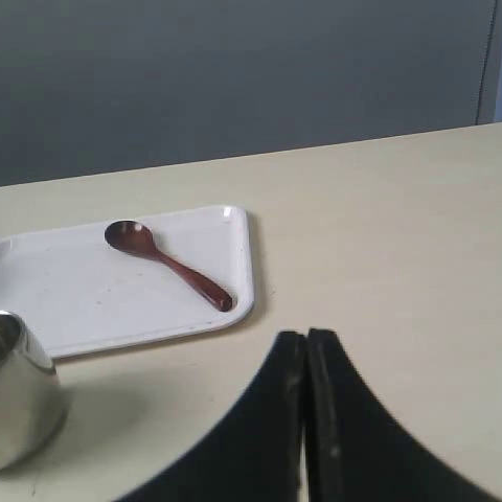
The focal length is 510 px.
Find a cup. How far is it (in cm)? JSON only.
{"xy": [9, 386], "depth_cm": 28.5}
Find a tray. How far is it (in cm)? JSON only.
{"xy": [60, 293], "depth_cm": 45.1}
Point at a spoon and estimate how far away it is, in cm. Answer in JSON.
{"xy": [168, 266], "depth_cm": 46.7}
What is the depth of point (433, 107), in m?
0.971
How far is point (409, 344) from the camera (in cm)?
36.6
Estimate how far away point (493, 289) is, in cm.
40.8
